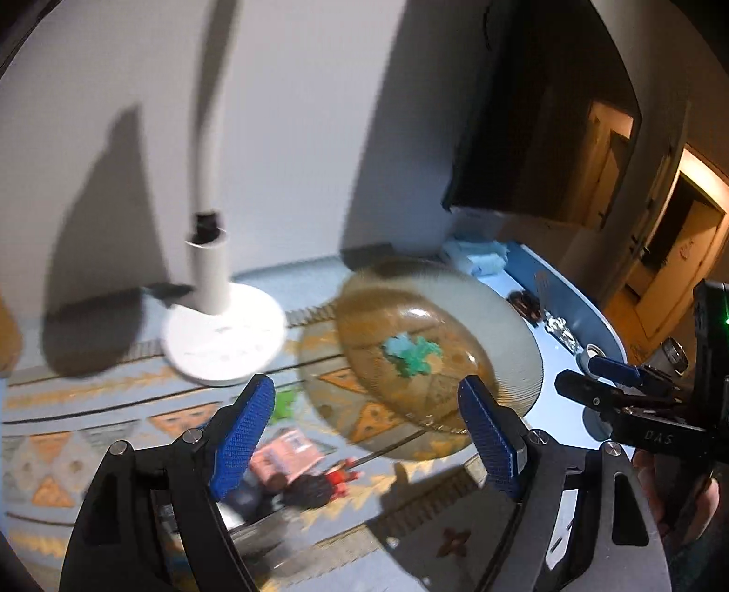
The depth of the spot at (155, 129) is 20.9 centimetres.
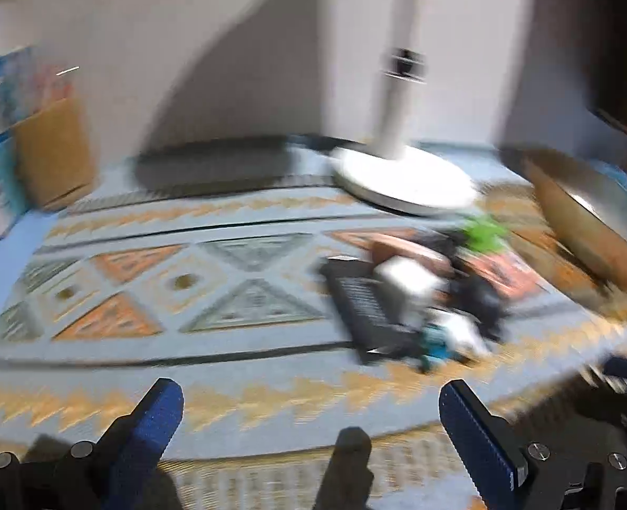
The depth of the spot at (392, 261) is 20.4 centimetres.
